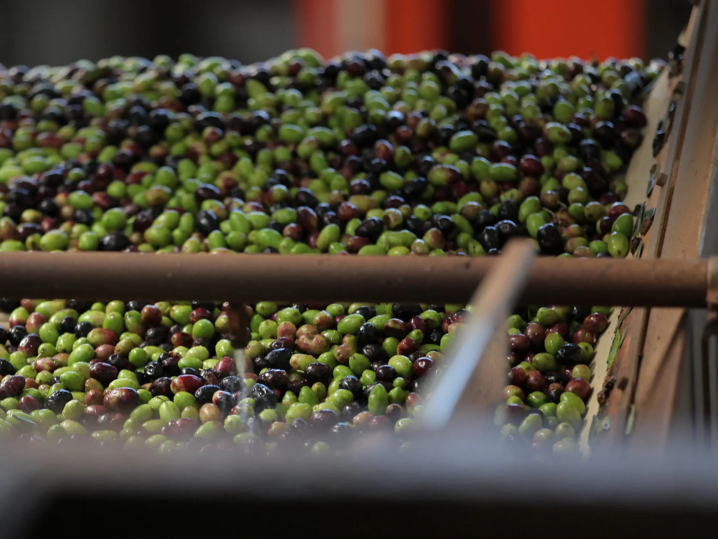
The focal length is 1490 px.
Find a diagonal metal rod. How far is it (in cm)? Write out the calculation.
Position in the image: (481, 343)
Edges: (441, 426), (526, 239)
Span in the image = sqrt((526 - 441)^2 + (426 - 239)^2) = 205 px
Physical span: about 12.9 cm
Depth = focal length * physical span / span in the image = 1490 * 12.9 / 205 = 93.8 cm
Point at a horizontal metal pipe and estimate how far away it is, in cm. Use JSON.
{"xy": [299, 277], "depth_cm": 106.6}
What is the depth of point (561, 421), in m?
1.29
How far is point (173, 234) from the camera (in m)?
1.48
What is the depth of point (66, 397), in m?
1.33
